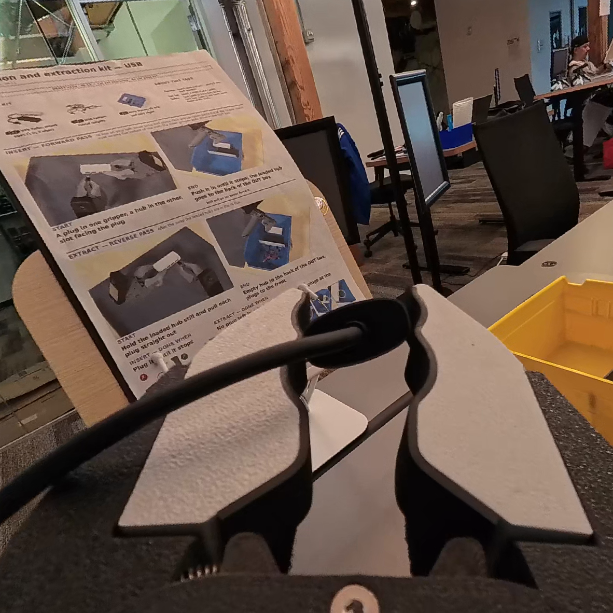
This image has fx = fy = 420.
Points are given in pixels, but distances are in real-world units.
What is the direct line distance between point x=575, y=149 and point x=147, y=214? 4612 mm
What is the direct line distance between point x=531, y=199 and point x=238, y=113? 1224 mm
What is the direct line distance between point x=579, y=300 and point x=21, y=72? 736 mm
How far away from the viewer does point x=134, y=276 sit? 438 mm
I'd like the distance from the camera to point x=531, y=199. 1386 mm
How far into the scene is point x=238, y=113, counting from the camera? 545 mm
